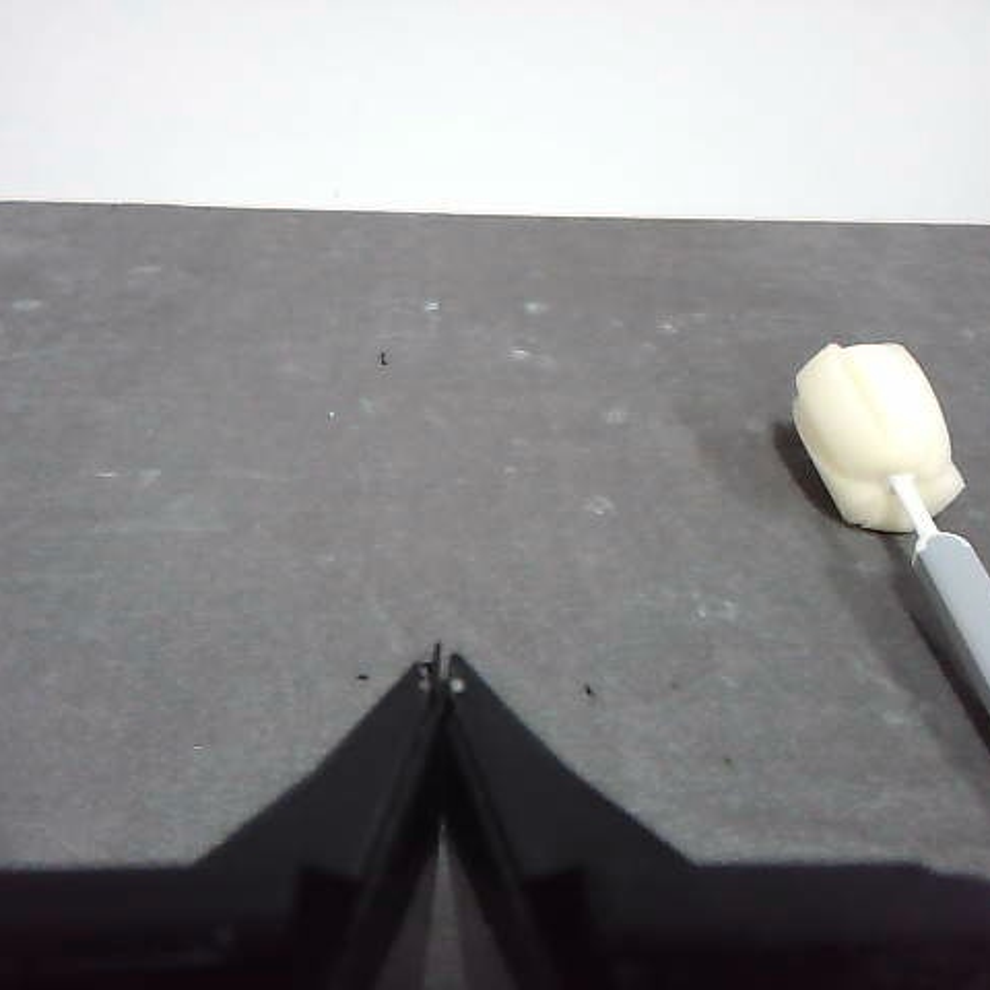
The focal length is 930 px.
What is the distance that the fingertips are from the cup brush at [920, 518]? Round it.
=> 11 inches.
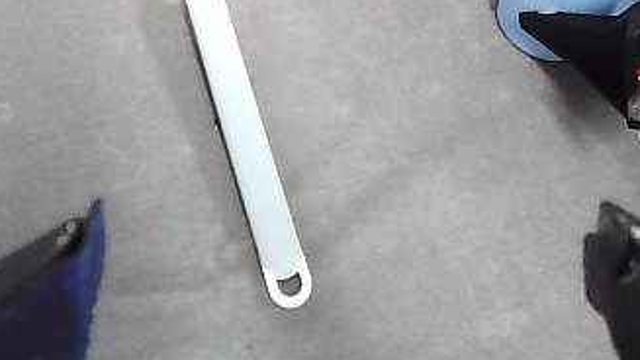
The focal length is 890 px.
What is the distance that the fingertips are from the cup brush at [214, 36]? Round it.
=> 12 inches.
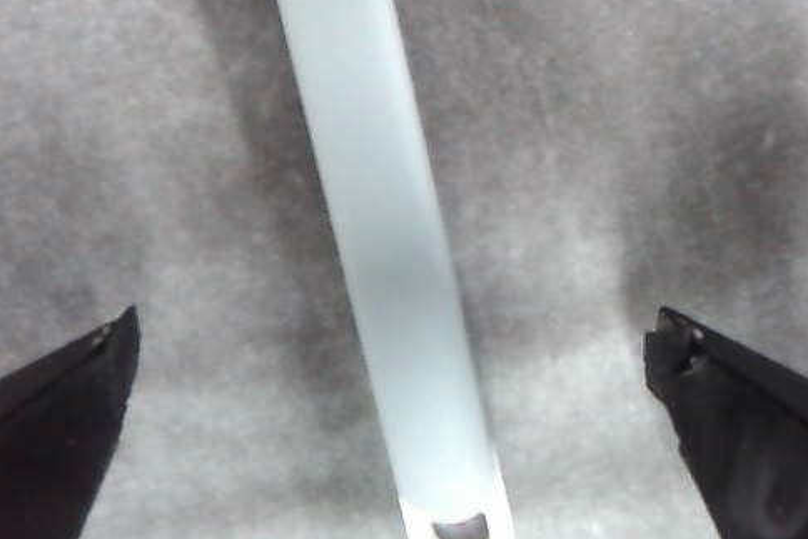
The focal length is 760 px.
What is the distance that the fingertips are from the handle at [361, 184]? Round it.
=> 1 inch.
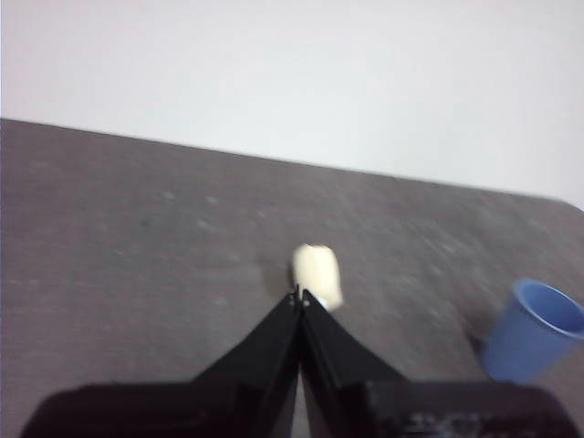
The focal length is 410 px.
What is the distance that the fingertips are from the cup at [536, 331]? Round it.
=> 15 inches.
